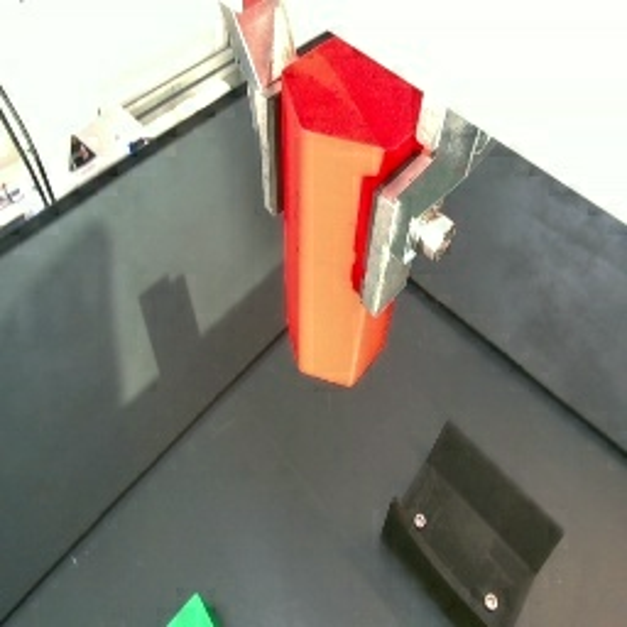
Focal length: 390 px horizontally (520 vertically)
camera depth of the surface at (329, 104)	12cm
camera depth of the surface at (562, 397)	43cm
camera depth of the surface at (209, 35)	98cm
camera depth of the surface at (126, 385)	40cm
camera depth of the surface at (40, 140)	51cm
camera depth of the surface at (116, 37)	84cm
